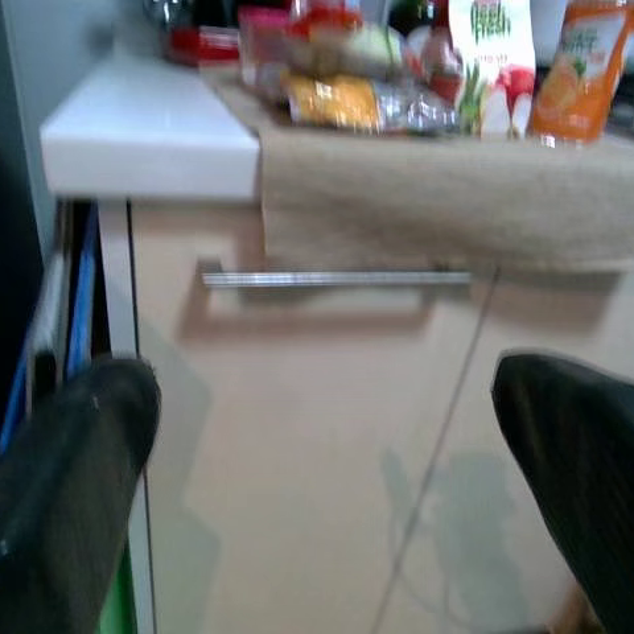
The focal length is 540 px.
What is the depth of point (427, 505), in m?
0.630
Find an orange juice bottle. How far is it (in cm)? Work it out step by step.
Location: (572, 105)
Opposite edges: (556, 56), (620, 77)
Apparent size = √((620 − 556)² + (77 − 56)²) = 67 px
Real size ≈ 5.0 cm
Distance = focal length × real size / apparent size = 540 × 5.0 / 67 = 40.3 cm
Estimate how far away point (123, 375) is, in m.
0.089
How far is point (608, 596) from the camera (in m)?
0.072
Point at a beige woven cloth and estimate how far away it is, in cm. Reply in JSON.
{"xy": [352, 201], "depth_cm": 38.0}
